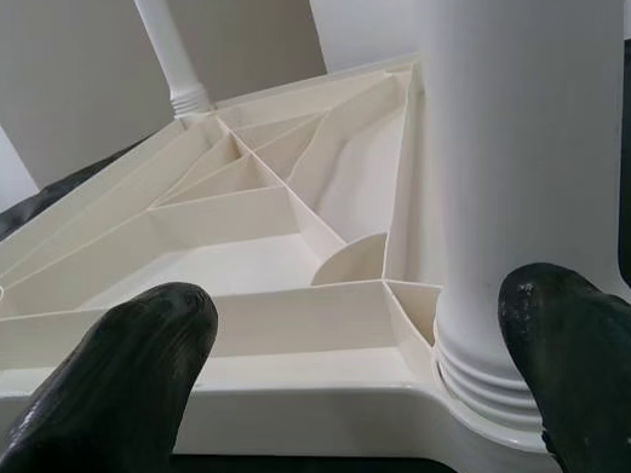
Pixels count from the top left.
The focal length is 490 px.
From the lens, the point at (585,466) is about 2.8 in away.
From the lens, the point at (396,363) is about 5.6 in away.
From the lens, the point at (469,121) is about 3.7 in away.
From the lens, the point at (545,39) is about 3.3 in away.
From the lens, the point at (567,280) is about 3.4 in away.
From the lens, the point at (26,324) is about 7.4 in away.
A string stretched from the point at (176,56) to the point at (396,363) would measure 17.0 in.
